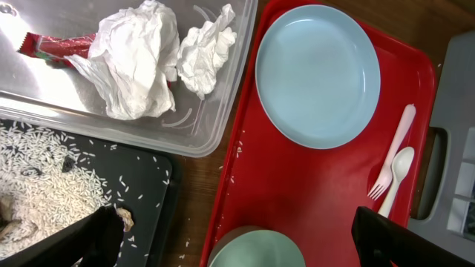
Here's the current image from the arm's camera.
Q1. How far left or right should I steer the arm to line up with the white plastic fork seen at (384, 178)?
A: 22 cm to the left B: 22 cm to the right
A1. B

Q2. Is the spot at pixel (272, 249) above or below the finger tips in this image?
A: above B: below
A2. B

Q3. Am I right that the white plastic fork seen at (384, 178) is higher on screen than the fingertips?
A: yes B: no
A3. A

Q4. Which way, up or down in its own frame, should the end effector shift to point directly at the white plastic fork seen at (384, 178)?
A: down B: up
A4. A

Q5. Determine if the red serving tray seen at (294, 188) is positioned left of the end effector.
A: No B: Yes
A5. A

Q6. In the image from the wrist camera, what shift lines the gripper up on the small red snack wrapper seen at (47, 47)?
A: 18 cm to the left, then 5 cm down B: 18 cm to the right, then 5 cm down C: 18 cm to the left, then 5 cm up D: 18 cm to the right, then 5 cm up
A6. C

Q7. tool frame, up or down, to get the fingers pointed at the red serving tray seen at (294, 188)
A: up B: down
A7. B

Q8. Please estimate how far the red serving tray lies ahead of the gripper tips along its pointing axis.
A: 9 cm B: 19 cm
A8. B

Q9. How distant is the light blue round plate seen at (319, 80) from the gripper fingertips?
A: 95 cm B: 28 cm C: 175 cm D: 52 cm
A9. B

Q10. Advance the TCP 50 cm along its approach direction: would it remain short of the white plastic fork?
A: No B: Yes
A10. A

